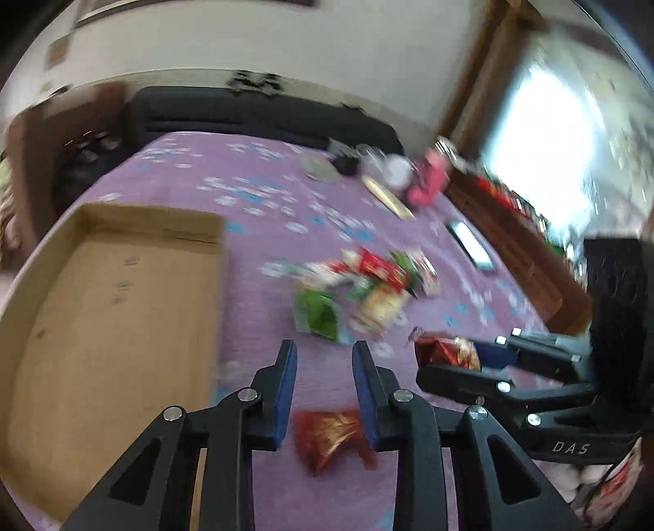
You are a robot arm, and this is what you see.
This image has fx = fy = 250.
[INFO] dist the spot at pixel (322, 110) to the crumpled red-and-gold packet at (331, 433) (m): 1.653
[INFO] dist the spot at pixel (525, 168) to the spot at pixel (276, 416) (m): 1.835
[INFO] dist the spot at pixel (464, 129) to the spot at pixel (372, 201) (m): 1.301
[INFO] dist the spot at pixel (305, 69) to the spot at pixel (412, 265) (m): 1.653
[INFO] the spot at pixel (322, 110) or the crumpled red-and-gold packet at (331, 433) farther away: spot at pixel (322, 110)
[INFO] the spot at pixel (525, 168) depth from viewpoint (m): 1.099
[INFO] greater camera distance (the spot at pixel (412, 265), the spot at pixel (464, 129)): spot at pixel (464, 129)
